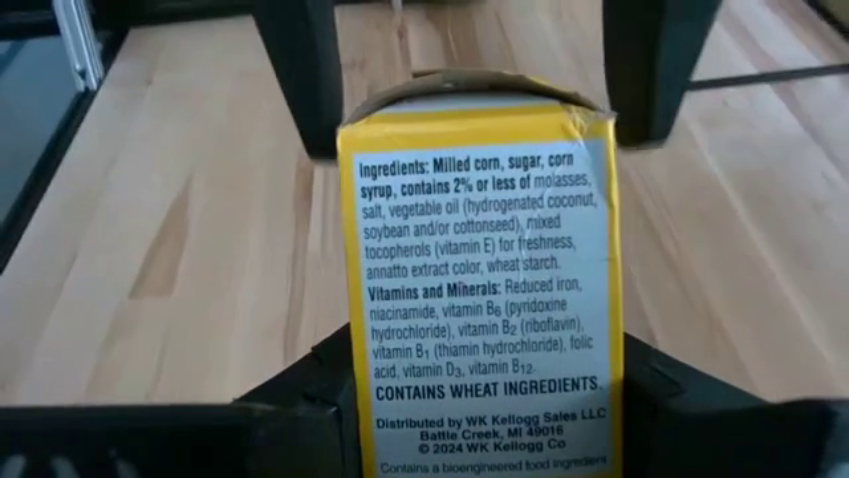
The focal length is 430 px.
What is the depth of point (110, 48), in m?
0.466
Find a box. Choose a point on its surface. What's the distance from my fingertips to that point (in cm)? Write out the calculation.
Where the fingertips would meet: pixel (474, 313), depth ≈ 10.9 cm
Box: pixel (479, 150), depth ≈ 6.3 cm
Ahead = object depth − fingertip depth = 6.3 − 10.9 = -4.6 cm
Right of the fingertips ≈ -0.4 cm
Down from the fingertips ≈ -3.1 cm
Distance = √(ahead² + right² + down²) = √((-4.6)² + (-0.4)² + (-3.1)²) = 5.6 cm
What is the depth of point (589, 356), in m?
0.064
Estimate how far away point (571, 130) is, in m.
0.062
